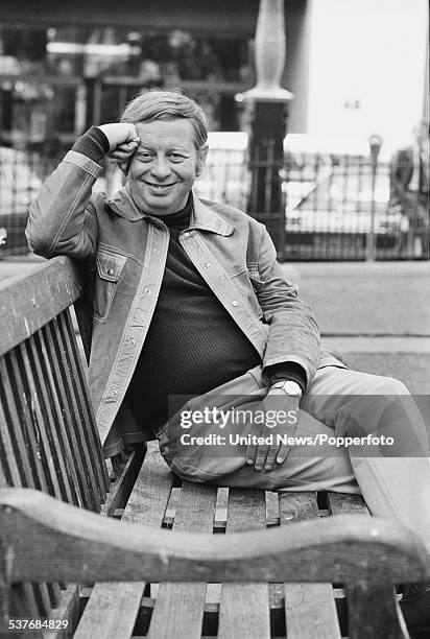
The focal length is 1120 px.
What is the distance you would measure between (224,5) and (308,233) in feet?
34.7

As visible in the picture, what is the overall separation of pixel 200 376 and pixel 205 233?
461mm

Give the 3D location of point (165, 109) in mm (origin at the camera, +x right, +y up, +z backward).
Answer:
(-145, 616, -3264)

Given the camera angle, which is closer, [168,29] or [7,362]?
[7,362]

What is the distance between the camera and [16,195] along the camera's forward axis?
9188mm

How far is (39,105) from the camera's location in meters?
22.7

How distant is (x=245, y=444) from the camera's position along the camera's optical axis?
3.10 m

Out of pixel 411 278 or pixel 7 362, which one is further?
pixel 411 278

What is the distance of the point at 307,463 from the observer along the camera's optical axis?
10.1 ft

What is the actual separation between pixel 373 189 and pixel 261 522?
18.7ft

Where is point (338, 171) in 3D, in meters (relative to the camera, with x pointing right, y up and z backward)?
(1.11, 1.33, -10.05)

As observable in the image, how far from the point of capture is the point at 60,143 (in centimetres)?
2222

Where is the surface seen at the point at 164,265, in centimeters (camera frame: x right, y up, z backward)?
(-15, 16, -324)

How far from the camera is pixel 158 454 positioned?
11.7ft

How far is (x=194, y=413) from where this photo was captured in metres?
3.13

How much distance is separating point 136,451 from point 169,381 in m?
0.45

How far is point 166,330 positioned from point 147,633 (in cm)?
111

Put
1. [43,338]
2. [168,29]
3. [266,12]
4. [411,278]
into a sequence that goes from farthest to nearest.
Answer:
[168,29] → [266,12] → [411,278] → [43,338]

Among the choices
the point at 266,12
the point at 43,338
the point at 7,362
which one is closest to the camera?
the point at 7,362

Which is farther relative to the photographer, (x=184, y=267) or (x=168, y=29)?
(x=168, y=29)

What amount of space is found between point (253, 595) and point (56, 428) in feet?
2.09

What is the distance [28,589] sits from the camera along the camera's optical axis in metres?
2.01

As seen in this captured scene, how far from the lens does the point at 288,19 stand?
18.6 metres
